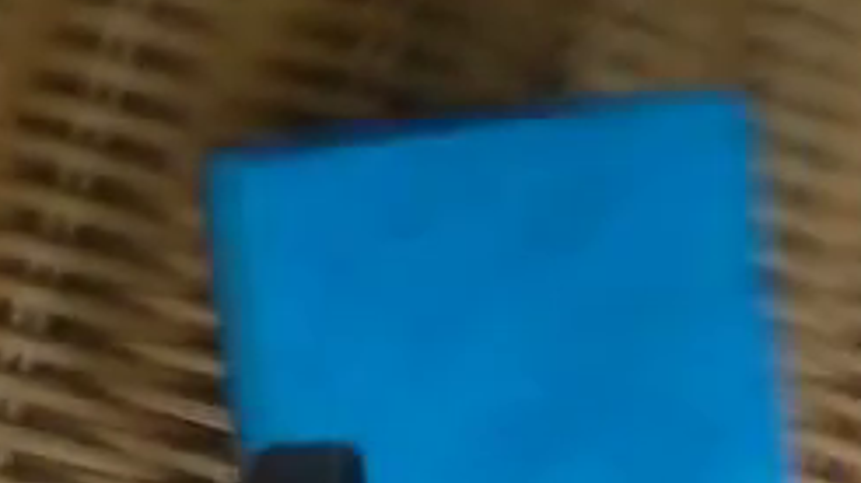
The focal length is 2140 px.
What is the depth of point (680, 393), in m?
0.206
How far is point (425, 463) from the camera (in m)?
0.202
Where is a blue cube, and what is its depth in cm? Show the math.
Pixel: (516, 302)
Edge pixels: (237, 421), (778, 350)
Span in pixels = √((778 - 237)² + (421 - 350)²) = 546 px
Real span ≈ 5.2 cm
Depth = focal length × real span / span in pixels = 2140 × 5.2 / 546 = 20.4 cm
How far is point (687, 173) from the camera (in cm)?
20.5
